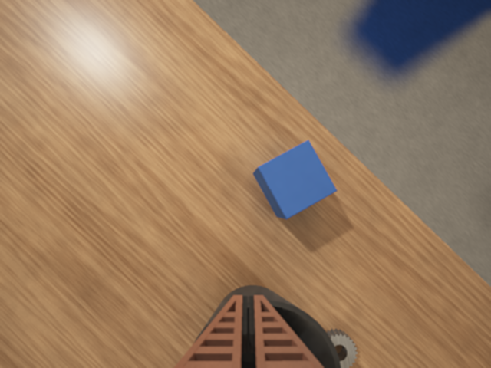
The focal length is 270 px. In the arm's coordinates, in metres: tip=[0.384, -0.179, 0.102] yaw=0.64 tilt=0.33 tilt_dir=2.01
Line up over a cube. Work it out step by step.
Cube: pixel (294, 181)
Going straight down, the gripper lands at: (237, 249)
Offset right in the picture ≈ 0.040 m
Offset up in the picture ≈ 0.055 m
Picture right, in the arm's axes = (cos(yaw), sin(yaw)) = (cos(0.64), sin(0.64)) = (0.802, 0.597)
Picture up, in the arm's axes = (-sin(yaw), cos(yaw)) = (-0.597, 0.802)
Move = offset right · picture right + offset up · picture up = 0.040 · (0.802, 0.597) + 0.055 · (-0.597, 0.802) = (-0.001, 0.068) m
Target = tip + move = (0.384, -0.179) + (-0.001, 0.068) = (0.383, -0.111) m
Length of the move = √((-0.001)² + 0.068²) = 0.068 m
Lined up to begin with (within 0.02 m)? 0.068 ≥ 0.02, so no
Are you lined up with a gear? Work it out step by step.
Gear: pixel (347, 347)
Going straight down, the gripper lands at: (237, 249)
Offset right in the picture ≈ 0.088 m
Offset up in the picture ≈ -0.077 m
Picture right, in the arm's axes = (cos(yaw), sin(yaw)) = (cos(0.64), sin(0.64)) = (0.802, 0.597)
Picture up, in the arm's axes = (-sin(yaw), cos(yaw)) = (-0.597, 0.802)
Move = offset right · picture right + offset up · picture up = 0.088 · (0.802, 0.597) + (-0.077) · (-0.597, 0.802) = (0.117, -0.009) m
Target = tip + move = (0.384, -0.179) + (0.117, -0.009) = (0.501, -0.188) m
Length of the move = √(0.117² + (-0.009)²) = 0.117 m
Lined up (within 0.02 m)? 0.117 ≥ 0.02, so no
